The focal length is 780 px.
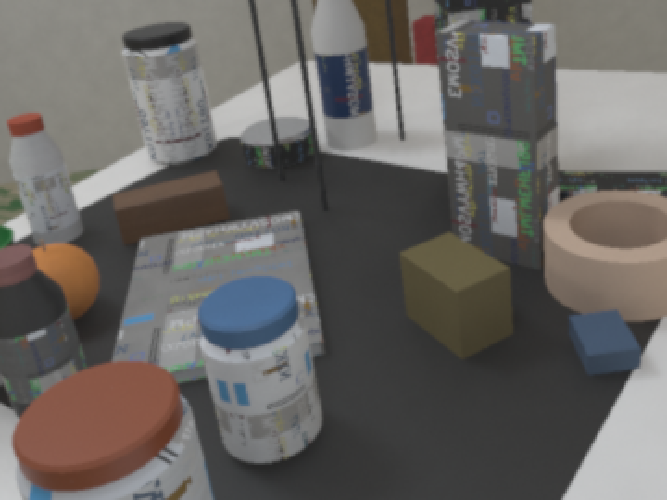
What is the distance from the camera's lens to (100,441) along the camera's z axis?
14.71 inches

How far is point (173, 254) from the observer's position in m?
0.71

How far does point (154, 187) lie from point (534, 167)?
38.1 cm

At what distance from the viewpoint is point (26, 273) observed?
1.692ft

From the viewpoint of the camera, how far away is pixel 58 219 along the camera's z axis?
771mm

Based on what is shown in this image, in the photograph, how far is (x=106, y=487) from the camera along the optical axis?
37.1cm

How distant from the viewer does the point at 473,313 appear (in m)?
0.53

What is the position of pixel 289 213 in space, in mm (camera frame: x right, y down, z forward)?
(-40, -36, 747)

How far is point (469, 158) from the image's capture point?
0.61 m

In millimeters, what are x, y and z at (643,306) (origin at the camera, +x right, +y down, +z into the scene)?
(217, 39, 538)

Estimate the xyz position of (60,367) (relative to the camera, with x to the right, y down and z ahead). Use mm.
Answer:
(-177, 74, 540)

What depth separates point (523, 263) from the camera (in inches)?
24.64

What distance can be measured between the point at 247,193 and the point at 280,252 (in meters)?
0.17

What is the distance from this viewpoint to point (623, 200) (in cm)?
59.9

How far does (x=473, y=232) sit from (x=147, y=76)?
17.13 inches
